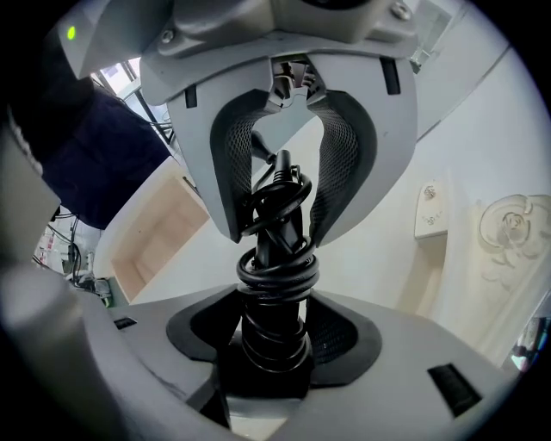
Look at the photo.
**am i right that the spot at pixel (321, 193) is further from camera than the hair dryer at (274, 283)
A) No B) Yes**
B

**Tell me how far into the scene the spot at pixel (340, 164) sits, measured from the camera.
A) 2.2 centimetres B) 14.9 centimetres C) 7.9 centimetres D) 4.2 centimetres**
C

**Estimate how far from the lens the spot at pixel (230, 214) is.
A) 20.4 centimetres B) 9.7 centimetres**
B

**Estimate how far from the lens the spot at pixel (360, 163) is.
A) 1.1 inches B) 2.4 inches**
B

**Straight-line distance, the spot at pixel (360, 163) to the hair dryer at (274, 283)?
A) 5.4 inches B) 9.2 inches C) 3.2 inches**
C

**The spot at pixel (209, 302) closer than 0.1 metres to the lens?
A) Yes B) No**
A

